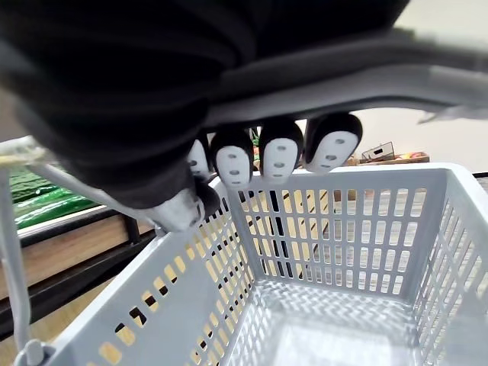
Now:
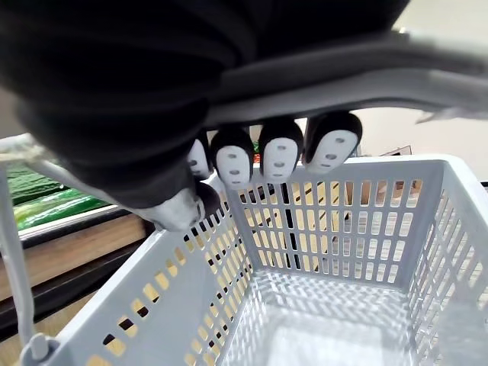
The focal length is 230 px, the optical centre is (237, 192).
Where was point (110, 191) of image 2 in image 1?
on the gripper
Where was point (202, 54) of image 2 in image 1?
on the gripper
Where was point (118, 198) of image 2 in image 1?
on the gripper
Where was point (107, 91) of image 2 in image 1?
on the gripper
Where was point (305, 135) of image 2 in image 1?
on the gripper
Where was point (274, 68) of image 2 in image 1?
on the gripper
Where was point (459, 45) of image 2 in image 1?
on the gripper
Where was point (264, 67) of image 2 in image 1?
on the gripper
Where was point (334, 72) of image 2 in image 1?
on the gripper
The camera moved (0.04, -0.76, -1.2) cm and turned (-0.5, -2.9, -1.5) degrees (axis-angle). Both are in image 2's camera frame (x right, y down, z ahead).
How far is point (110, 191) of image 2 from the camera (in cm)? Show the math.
In image 1: it moves with the camera, so can't triangulate
Estimated depth ≈ 7.0 cm
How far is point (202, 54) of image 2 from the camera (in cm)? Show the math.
In image 1: it moves with the camera, so can't triangulate
Estimated depth ≈ 5.3 cm
